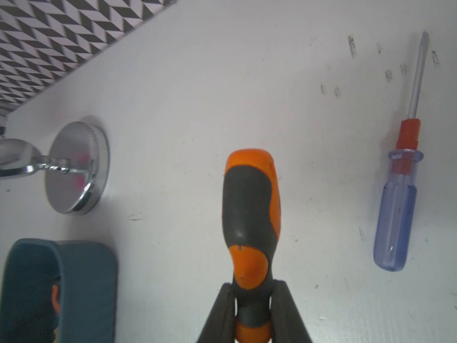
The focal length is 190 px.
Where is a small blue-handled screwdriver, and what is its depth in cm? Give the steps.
Position in the image: (395, 214)
Opposite edges: (386, 270), (426, 32)
Size in the image = √((426 − 386)² + (270 − 32)²) = 241 px
Physical size ≈ 17.7 cm
Distance from the camera = focal length × physical size ÷ size in the image = 190 × 17.7 ÷ 241 = 14.0 cm
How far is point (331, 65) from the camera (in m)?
0.181
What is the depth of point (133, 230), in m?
0.264
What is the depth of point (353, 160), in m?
0.164
